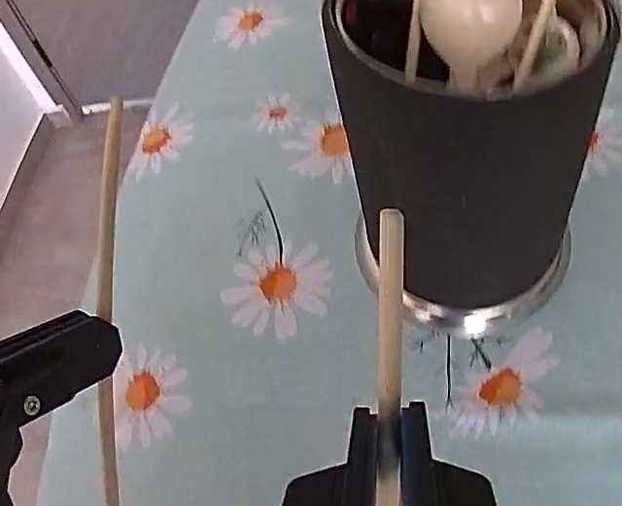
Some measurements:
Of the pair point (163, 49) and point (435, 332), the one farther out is point (163, 49).
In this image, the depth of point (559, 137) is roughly 189 millimetres.
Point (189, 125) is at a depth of 416 millimetres.
